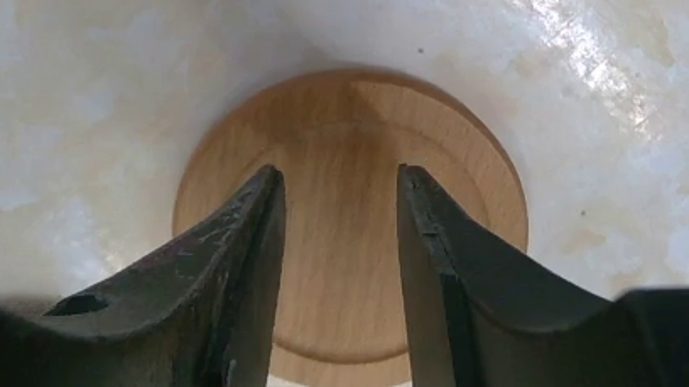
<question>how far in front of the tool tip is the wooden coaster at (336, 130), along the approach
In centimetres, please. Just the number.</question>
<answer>1.7</answer>
